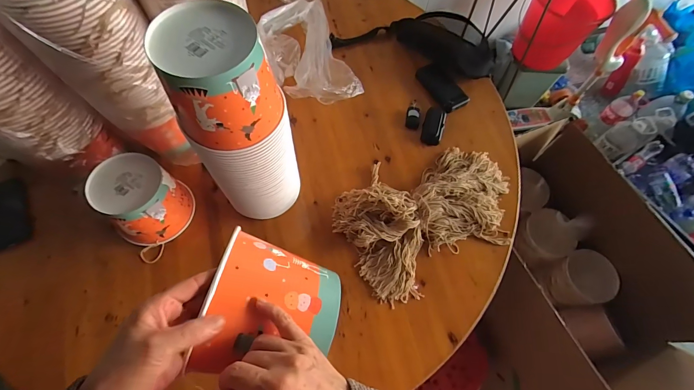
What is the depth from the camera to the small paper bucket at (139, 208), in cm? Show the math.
Edge pixels: (103, 161), (178, 236)
Physical size parallel to the image plane ≈ 21.8 cm
Apparent size = sqrt((178 - 103)^2 + (236 - 161)^2) = 106 px
Focal length ≈ 330 px
Distance from the camera = focal length * physical size / apparent size = 330 * 21.8 / 106 = 67.9 cm
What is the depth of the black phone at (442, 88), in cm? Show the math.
Edge pixels: (423, 66), (459, 108)
Physical size parallel to the image plane ≈ 15.2 cm
Apparent size = sqrt((459 - 423)^2 + (108 - 66)^2) = 55 px
Distance from the camera = focal length * physical size / apparent size = 330 * 15.2 / 55 = 91.2 cm
